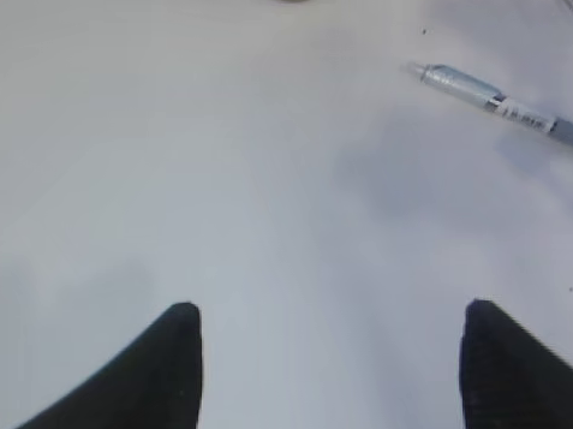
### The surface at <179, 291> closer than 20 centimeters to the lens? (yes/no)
No

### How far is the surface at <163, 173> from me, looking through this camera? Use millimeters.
Approximately 359 millimeters.

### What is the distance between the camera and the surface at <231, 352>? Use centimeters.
I'd estimate 33.4 centimeters.

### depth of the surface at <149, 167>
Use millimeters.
I'd estimate 360 millimeters.

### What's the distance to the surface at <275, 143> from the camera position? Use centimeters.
Around 35.9 centimeters.

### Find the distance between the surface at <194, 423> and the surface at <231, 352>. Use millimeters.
Just about 220 millimeters.

